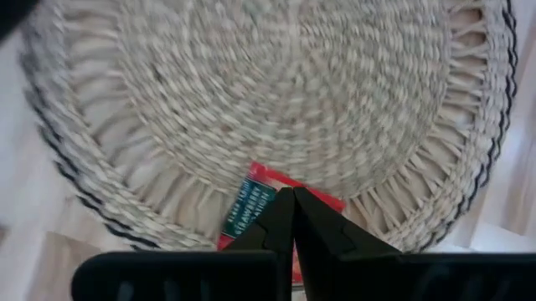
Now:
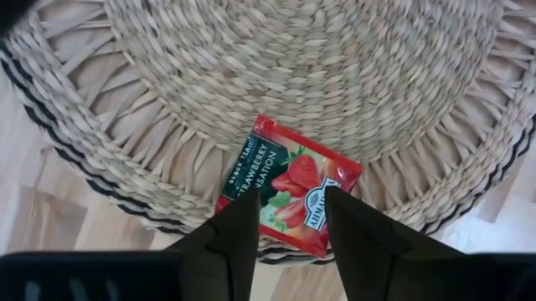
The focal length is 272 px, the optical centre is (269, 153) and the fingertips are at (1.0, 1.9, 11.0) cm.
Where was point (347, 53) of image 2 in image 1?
[324, 107]
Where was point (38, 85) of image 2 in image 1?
[67, 145]
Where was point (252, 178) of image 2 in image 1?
[248, 217]
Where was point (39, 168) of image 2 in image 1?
[62, 215]
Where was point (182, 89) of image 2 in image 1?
[187, 143]
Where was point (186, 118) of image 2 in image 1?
[190, 167]
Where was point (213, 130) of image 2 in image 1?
[214, 176]
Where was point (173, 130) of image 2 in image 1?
[179, 178]
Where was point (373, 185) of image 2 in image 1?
[356, 218]
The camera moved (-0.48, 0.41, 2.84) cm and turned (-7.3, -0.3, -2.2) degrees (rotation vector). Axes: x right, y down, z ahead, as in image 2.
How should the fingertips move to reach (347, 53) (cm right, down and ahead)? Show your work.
In image 1: (324, 107)
Lens distortion: small
With the camera's turn undone = (324, 107) rotated by (7.3, 0.3, 2.2) degrees = (330, 73)
Disparity in y = 73 - 53 = 20 px
Pixels from centre = 73 - 153 = -80 px
Depth = (focal length * move down - pixels from centre * move ahead) / disparity = (272 * 0.41 - (-80) * 2.84) / 20 = (111.52 - (-227.2)) / 20 = 338.72 / 20 = 16.9 cm
Right of the camera = (x - centre x) * depth / focal length = (347 - 269) * 16.9 / 272 = 4.8 cm
Down from the camera = (y - centre y) * depth / focal length = (53 - 153) * 16.9 / 272 = -6.2 cm
Offset = (right, down, depth) - fingertips = (4.8, -6.2, 16.9) - (1.0, 1.9, 11.0) = (3.8, -8.1, 5.9) cm
If I closed now, would that point be between the fingertips? no
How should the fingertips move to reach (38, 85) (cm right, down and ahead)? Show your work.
In image 1: (67, 145)
Lens distortion: small
With the camera's turn undone = (67, 145) rotated by (7.3, 0.3, 2.2) degrees = (68, 102)
Disparity in x = 68 - 38 = 30 px
Pixels from centre = 68 - 269 = -201 px
Depth = (focal length * move right - pixels from centre * move ahead) / disparity = (272 * (-0.48) - (-201) * 2.84) / 30 = (-130.56 - (-570.84)) / 30 = 440.28 / 30 = 14.7 cm
Right of the camera: about -12.7 cm
Down from the camera: about -3.7 cm
Offset = (right, down, depth) - fingertips = (-12.7, -3.7, 14.7) - (1.0, 1.9, 11.0) = (-13.7, -5.6, 3.7) cm
If I closed now, would that point be between the fingertips? no
